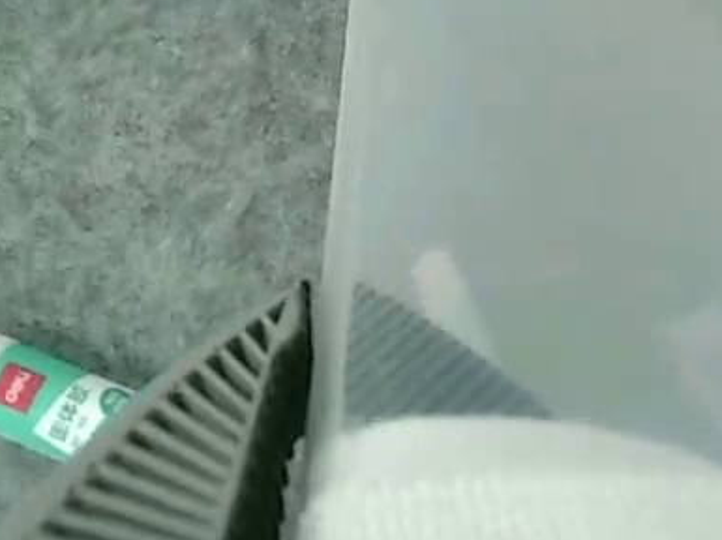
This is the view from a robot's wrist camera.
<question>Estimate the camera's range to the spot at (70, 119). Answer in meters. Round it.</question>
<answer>about 0.21 m</answer>
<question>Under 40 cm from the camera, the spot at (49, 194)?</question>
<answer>yes</answer>
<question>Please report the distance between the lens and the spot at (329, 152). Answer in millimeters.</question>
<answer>about 213 mm</answer>
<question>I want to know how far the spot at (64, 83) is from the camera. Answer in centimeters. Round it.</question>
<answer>about 22 cm</answer>
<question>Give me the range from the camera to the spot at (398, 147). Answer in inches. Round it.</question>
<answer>about 7 in</answer>
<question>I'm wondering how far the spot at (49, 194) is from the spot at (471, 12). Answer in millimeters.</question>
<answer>about 111 mm</answer>
